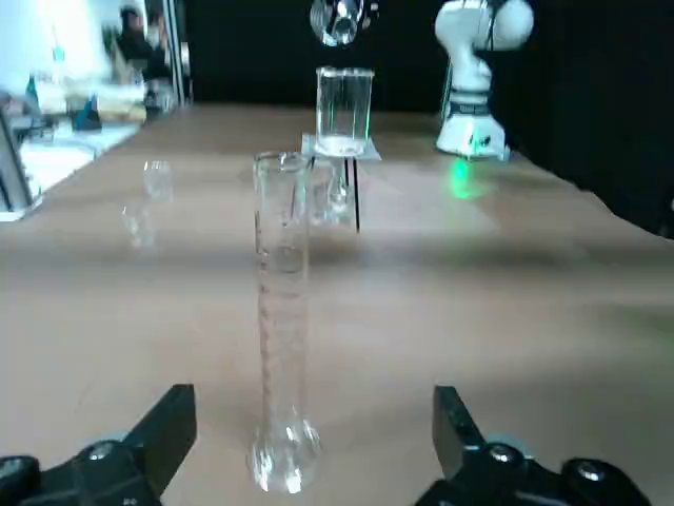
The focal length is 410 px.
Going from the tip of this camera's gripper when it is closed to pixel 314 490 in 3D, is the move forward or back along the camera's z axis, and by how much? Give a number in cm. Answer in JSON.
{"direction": "forward", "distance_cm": 14.4}

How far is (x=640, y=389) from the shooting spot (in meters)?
0.410

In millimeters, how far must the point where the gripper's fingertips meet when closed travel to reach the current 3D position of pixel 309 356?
275

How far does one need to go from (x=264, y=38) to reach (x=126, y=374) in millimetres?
1602

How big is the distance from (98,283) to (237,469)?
0.339 meters

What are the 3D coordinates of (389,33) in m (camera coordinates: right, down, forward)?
(0.205, -0.922, 1.660)

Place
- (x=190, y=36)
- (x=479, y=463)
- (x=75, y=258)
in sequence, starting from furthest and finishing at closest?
(x=190, y=36), (x=75, y=258), (x=479, y=463)

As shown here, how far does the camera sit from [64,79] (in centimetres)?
133.4

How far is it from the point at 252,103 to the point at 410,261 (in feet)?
4.618

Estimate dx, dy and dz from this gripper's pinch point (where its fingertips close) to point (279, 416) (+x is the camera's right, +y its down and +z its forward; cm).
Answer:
(-3.8, 7.3, 16.4)

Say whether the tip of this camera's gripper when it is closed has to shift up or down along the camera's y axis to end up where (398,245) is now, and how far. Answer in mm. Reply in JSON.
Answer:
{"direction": "up", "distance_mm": 73}

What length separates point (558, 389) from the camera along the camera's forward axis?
40.5 cm

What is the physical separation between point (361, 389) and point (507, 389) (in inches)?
5.69

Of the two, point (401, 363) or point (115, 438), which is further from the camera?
point (401, 363)

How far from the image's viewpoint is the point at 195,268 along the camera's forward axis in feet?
1.862

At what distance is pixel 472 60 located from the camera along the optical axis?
112.2cm

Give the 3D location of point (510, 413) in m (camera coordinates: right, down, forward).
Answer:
(0.158, 0.143, 0.375)

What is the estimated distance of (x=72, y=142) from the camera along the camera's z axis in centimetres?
111.2

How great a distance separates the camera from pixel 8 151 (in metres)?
0.645

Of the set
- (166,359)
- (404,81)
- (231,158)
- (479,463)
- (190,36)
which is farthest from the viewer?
(404,81)

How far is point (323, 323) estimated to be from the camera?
47.7cm

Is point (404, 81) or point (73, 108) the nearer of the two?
point (73, 108)

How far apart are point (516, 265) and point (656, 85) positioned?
510 millimetres

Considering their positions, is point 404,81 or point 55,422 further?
point 404,81

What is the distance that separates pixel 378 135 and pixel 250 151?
48.3cm

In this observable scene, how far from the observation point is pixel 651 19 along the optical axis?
0.799m

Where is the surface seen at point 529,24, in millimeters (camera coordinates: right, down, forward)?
(497, -611, 1057)
